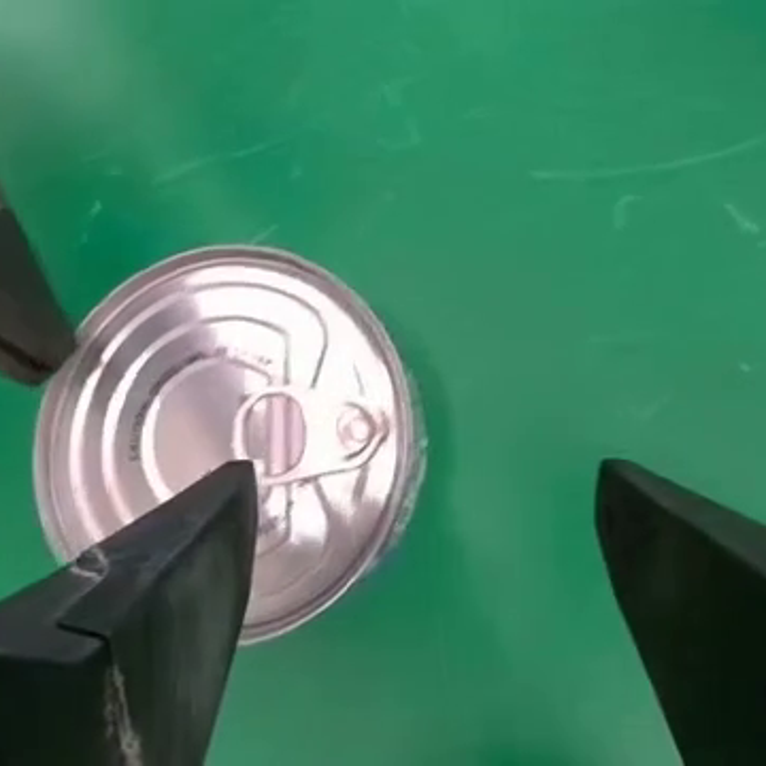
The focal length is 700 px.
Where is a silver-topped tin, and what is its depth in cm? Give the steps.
Location: (232, 364)
Opposite edges: (70, 358), (409, 512)
Apparent size = √((409 - 70)² + (512 - 358)²) = 372 px
Actual size ≈ 8.3 cm
Distance = focal length × actual size / apparent size = 700 × 8.3 / 372 = 15.6 cm
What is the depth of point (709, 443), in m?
0.16
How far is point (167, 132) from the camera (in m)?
0.20
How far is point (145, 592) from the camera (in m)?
0.07
